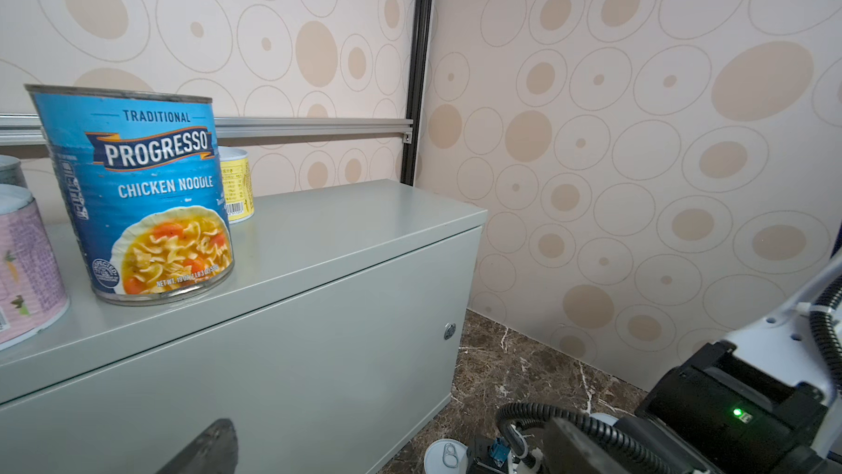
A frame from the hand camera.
(1) How far sideways must you move the gripper to be aligned with the yellow can (mm)?
Solution: Left by 152 mm
(2) How deep is the yellow can relative to the fingertips, in the gripper's pointing direction (mm)?
Solution: 260 mm
(3) Is it an upward or downward move in the gripper's image to point at the yellow can?
Solution: Up
